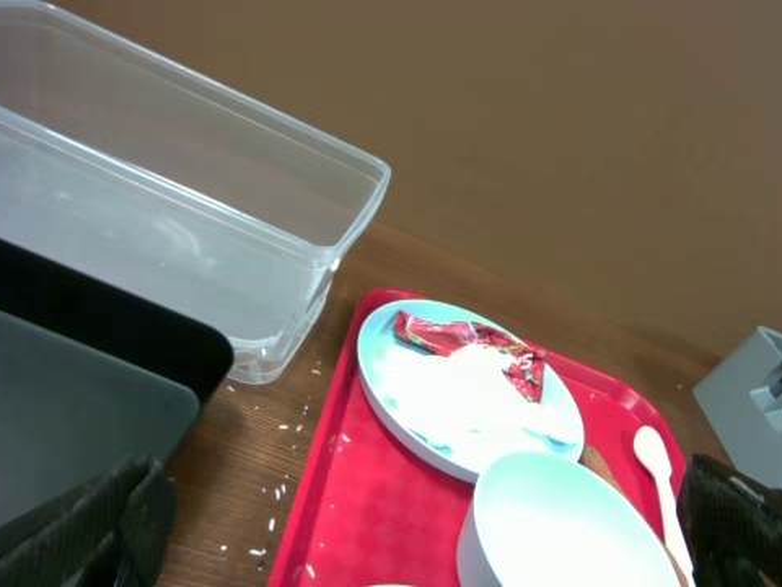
Q: In the approach direction, what's the distance between the fingertips and the black tray at pixel (18, 410)? Tell me briefly.
A: About 0.129 m along the axis.
Q: What's the sideways correction so the jaws line up with the black tray at pixel (18, 410)? Tell me briefly.
A: 0.194 m left, more or less.
